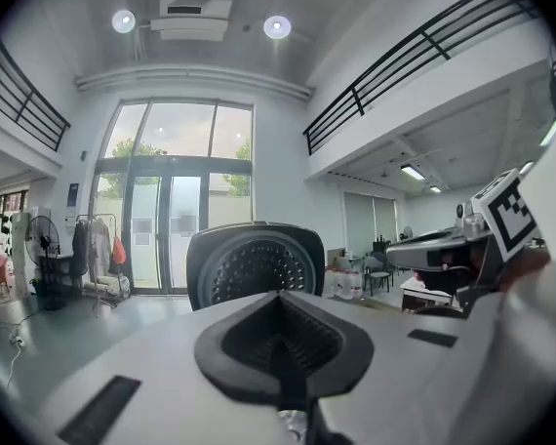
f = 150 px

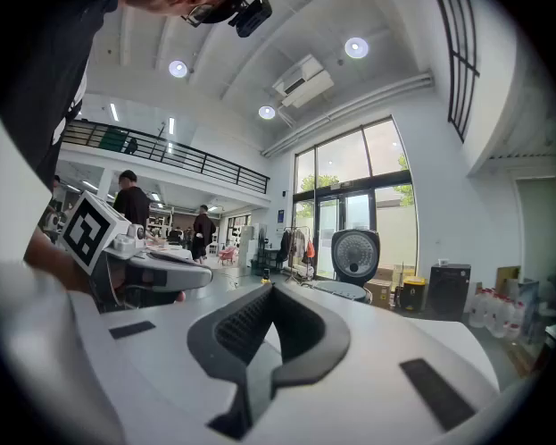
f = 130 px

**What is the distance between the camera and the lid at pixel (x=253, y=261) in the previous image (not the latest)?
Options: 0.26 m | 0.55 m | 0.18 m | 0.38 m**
0.26 m

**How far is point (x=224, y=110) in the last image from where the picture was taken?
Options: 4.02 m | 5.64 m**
4.02 m

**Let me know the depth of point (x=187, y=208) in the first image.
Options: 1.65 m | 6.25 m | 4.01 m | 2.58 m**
2.58 m

